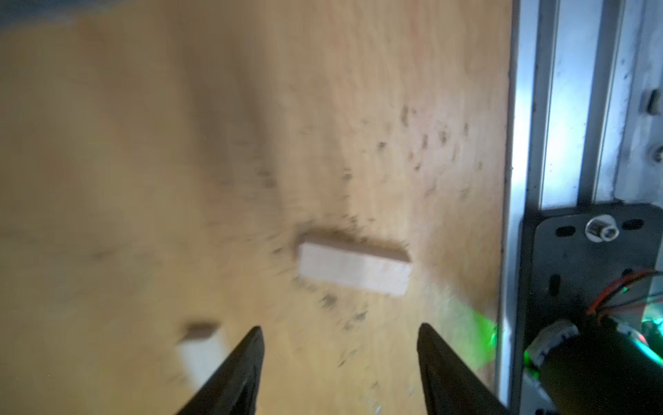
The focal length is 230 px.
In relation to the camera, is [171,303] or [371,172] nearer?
[371,172]

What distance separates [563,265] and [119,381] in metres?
0.378

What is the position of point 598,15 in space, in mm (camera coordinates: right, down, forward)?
(127, -86, 112)

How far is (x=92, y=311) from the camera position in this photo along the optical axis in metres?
0.199

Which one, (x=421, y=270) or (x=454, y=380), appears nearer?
(x=454, y=380)

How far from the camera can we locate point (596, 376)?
13.4 centimetres

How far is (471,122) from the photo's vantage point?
134 mm

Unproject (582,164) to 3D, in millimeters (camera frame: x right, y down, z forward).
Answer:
(141, -22, 132)

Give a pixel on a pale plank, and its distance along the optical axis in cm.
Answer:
[353, 268], 15.1 cm

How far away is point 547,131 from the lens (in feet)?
0.422

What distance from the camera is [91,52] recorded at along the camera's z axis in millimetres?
140

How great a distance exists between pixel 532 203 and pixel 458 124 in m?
0.064

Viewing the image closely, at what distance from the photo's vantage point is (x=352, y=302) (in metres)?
0.175

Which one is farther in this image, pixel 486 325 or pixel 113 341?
pixel 113 341

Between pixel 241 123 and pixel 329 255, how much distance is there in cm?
9.6

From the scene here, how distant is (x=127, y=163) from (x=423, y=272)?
217mm

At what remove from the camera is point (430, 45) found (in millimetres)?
125

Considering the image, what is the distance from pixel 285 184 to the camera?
0.153 meters
